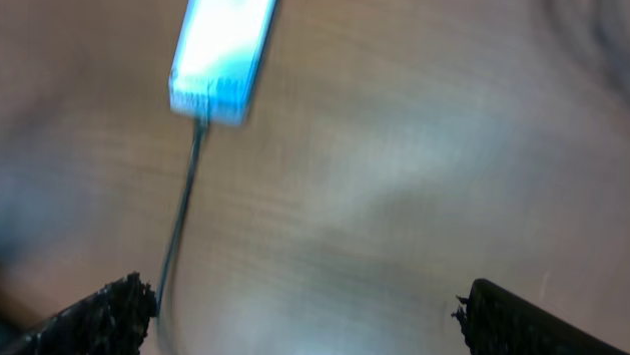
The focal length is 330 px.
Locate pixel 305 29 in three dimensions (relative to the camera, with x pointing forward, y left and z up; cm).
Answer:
(25.2, 0.7, 11.5)

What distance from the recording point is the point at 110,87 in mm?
298

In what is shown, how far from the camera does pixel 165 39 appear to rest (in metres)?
0.284

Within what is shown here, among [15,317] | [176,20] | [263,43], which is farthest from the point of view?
[15,317]

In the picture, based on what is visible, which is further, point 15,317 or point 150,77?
point 15,317

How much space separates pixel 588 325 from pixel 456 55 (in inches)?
7.42

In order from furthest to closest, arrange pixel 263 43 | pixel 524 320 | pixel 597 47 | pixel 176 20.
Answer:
pixel 176 20 > pixel 263 43 > pixel 597 47 > pixel 524 320

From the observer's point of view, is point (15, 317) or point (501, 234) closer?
point (501, 234)

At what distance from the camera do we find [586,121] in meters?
0.203

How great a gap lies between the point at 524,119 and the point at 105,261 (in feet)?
1.158

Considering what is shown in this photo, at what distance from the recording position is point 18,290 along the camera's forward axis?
0.314 m

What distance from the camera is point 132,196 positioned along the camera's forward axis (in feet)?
0.935

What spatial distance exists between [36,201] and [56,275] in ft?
0.250

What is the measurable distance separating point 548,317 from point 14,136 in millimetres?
446

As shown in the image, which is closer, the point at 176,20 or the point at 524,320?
the point at 524,320

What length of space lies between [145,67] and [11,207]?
0.667 ft

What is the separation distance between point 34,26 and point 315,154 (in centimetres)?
32.8

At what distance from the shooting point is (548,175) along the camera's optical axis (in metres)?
0.207

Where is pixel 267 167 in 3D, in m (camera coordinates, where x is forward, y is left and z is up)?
(0.254, 0.037, 0.007)

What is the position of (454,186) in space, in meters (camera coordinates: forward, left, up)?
(0.220, -0.094, -0.006)

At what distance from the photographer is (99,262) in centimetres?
29.1

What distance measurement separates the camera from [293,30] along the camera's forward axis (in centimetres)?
25.5

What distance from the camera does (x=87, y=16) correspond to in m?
0.309
